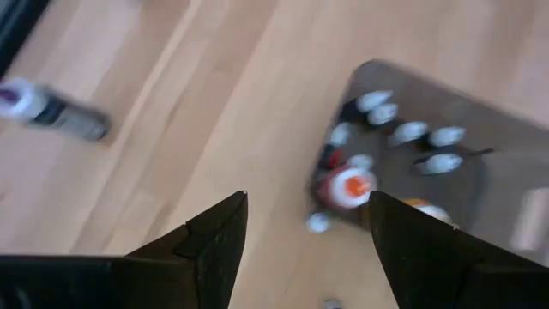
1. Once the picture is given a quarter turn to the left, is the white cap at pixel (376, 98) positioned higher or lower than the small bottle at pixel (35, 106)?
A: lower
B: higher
B
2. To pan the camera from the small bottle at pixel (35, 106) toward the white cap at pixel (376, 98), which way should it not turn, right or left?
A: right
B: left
B
